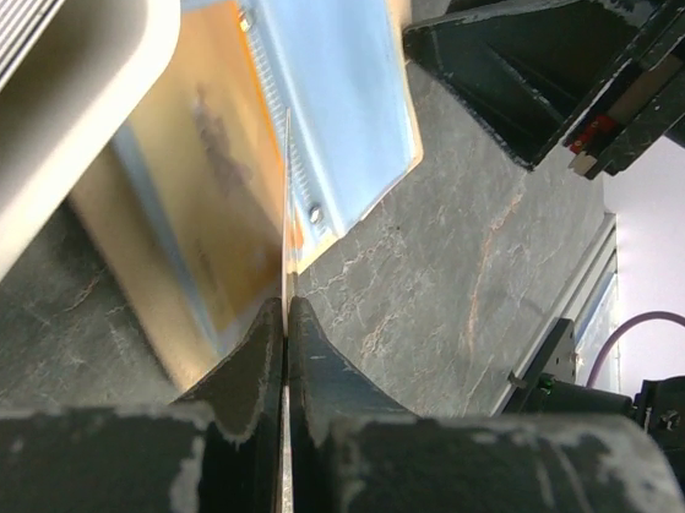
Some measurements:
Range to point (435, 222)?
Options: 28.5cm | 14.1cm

28.5cm

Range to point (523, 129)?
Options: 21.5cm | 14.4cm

21.5cm

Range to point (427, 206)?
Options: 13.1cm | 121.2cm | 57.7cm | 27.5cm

27.5cm

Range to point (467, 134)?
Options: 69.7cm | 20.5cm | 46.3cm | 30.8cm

30.8cm

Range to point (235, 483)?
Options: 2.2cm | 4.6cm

4.6cm

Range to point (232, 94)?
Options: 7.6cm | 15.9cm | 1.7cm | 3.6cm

15.9cm

